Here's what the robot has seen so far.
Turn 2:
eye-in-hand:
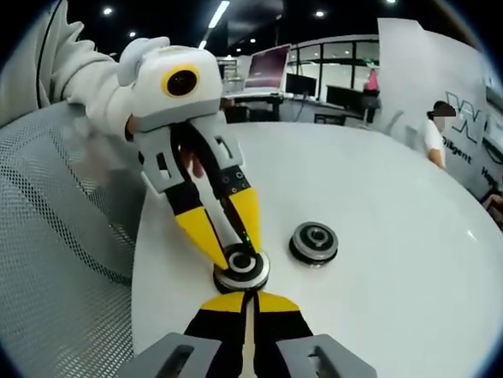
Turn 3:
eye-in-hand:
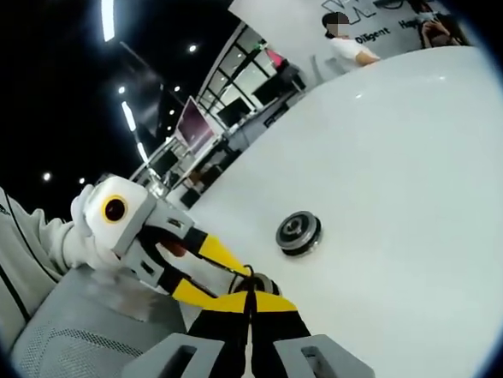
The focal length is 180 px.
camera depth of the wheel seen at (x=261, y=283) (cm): 13.0
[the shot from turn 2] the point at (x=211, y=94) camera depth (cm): 12.7
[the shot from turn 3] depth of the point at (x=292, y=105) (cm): 202.0
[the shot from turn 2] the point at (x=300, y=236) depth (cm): 14.8
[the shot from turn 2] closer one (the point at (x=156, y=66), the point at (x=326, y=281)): point at (x=156, y=66)
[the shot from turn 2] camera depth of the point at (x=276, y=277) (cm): 13.2
